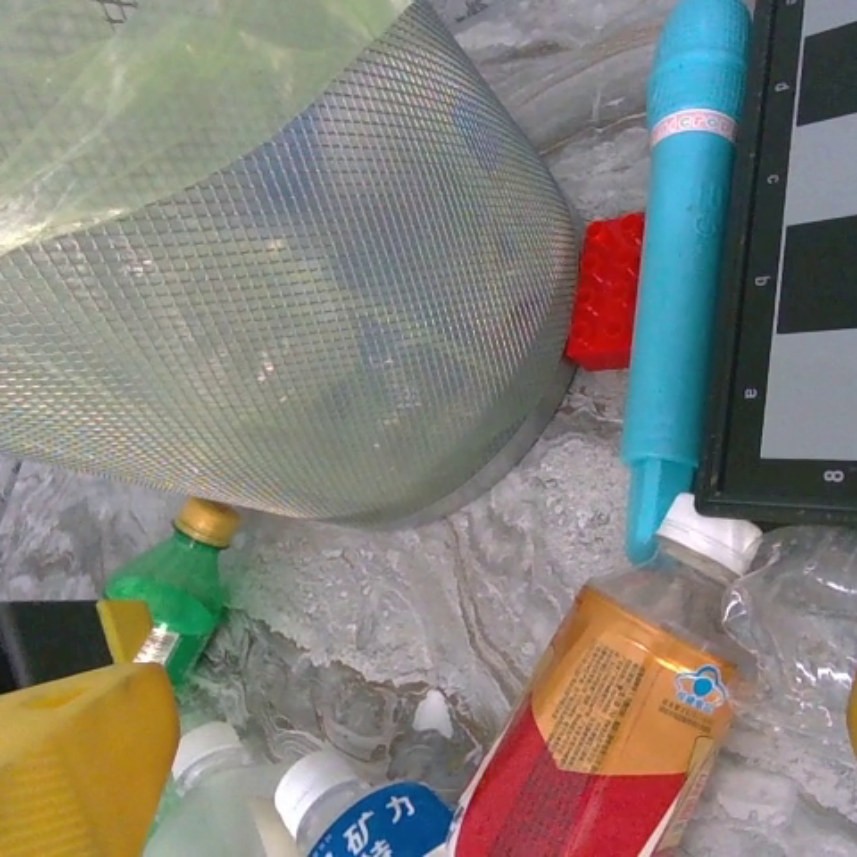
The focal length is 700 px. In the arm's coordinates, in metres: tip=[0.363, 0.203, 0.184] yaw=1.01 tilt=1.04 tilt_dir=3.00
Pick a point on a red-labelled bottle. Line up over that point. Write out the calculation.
Red-labelled bottle: pixel (620, 713)
Where the gripper would land: (808, 735)
Offset right in the image ≈ -0.036 m
Offset up in the image ≈ 0.005 m
Image right, in the arm's axes = (cos(yaw), sin(yaw)) = (cos(1.01), sin(1.01)) = (0.532, 0.847)
Image up, in the arm's axes = (-sin(yaw), cos(yaw)) = (-0.847, 0.532)
Move = offset right × image right + offset up × image up = -0.036 × (0.532, 0.847) + 0.005 × (-0.847, 0.532) = (-0.023, -0.028) m
New position = tip + move = (0.363, 0.203) + (-0.023, -0.028) = (0.340, 0.175) m
Length of the move = √((-0.023)² + (-0.028)²) = 0.036 m
Lined up already (within 0.02 m)? 0.036 ≥ 0.02, so no
